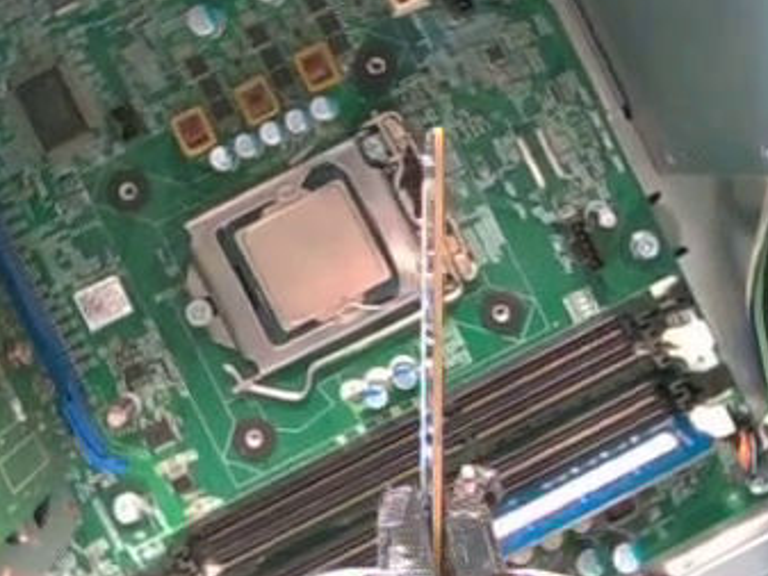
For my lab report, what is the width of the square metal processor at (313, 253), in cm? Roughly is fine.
3

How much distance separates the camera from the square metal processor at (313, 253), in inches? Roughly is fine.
9

